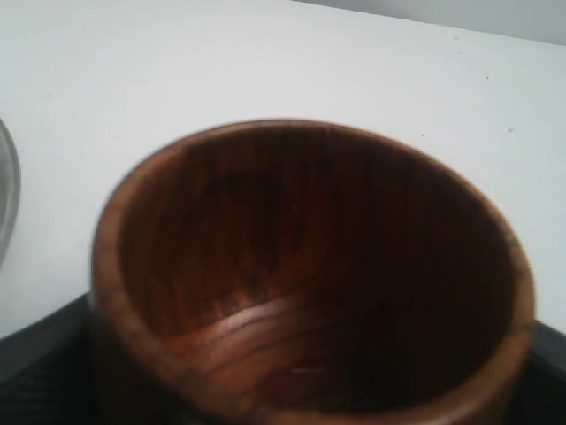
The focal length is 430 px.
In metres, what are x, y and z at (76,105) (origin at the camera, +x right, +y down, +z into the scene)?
(-0.111, -0.048, 0.236)

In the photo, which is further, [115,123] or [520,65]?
[520,65]

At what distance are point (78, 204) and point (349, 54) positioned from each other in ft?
0.71

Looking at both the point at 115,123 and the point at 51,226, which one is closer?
the point at 51,226

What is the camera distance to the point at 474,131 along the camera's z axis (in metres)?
0.25

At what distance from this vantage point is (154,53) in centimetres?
28.9

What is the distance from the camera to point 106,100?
9.55 inches

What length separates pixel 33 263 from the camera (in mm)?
159

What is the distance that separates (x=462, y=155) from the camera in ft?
0.77

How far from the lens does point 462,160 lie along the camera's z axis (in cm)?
23.0

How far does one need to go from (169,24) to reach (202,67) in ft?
0.23

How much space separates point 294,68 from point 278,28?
0.07 metres

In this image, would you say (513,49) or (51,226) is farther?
(513,49)

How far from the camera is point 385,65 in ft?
1.01

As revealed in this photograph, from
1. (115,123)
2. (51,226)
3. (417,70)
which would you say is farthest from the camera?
(417,70)

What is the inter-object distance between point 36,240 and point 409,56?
0.887 feet

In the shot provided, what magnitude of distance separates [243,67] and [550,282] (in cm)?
20.9

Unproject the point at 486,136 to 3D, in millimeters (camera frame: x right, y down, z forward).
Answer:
(116, -33, 249)

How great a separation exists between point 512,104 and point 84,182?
0.25m

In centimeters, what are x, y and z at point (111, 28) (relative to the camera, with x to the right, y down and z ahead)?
(-12.1, -11.8, 31.2)

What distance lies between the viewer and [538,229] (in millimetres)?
196

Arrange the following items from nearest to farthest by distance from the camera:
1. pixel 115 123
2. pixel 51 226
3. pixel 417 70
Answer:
pixel 51 226, pixel 115 123, pixel 417 70

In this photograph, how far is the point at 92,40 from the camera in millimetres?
295
